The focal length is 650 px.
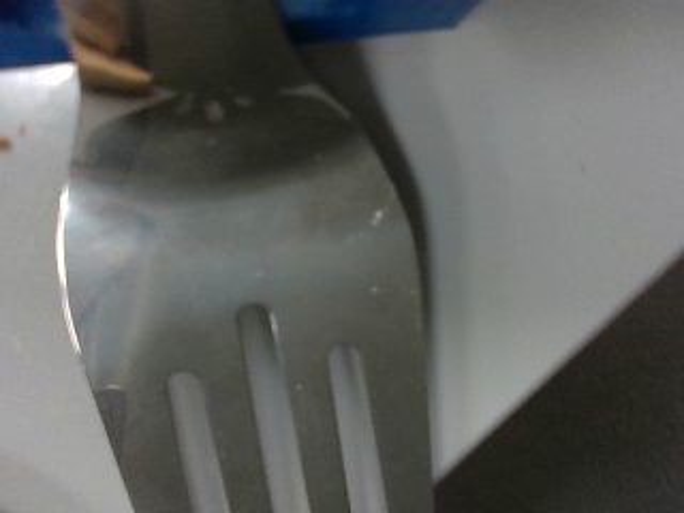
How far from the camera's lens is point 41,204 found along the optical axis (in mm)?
80

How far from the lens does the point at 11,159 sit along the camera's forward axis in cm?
7.8

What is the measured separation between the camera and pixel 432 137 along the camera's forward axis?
0.084 m

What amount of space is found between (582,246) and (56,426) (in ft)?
0.261

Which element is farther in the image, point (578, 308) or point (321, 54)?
point (578, 308)

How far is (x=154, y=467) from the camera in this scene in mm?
86

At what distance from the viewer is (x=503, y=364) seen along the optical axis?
10.1cm

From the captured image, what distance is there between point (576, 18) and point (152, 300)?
0.201 feet

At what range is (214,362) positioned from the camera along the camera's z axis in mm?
82

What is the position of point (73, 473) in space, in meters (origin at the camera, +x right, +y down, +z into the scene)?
(-0.042, 0.033, 0.098)

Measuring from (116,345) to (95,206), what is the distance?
0.057 ft

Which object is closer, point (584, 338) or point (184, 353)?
point (184, 353)

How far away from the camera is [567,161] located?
0.088 metres

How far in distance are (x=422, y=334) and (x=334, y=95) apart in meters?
0.033

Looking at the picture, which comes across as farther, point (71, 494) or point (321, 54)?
point (71, 494)

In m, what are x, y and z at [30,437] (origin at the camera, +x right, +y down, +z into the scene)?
(-0.046, 0.026, 0.095)

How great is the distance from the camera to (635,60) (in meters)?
0.083

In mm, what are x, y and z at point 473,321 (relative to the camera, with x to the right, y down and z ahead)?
(18, 10, 97)

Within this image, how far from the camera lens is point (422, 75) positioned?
0.080m
